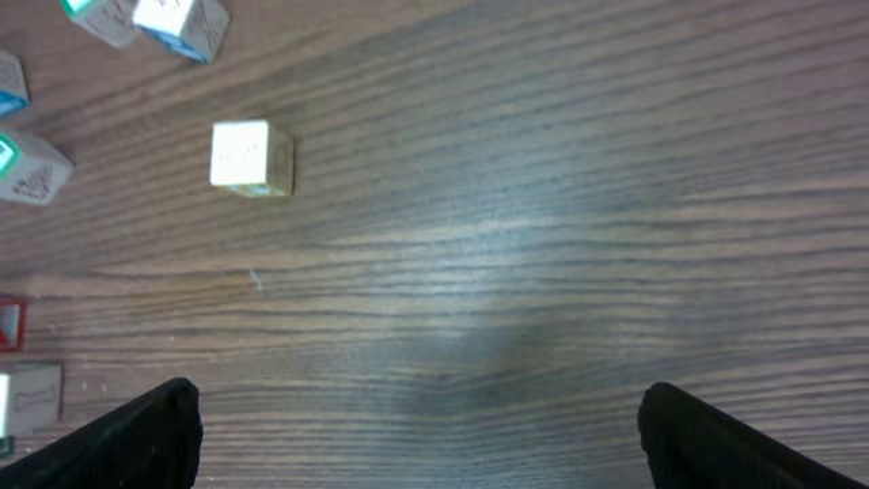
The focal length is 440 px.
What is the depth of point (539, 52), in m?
0.23
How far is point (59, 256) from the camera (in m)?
0.26
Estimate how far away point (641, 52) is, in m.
0.22
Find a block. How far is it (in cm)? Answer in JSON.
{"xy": [251, 148], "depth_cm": 21.1}
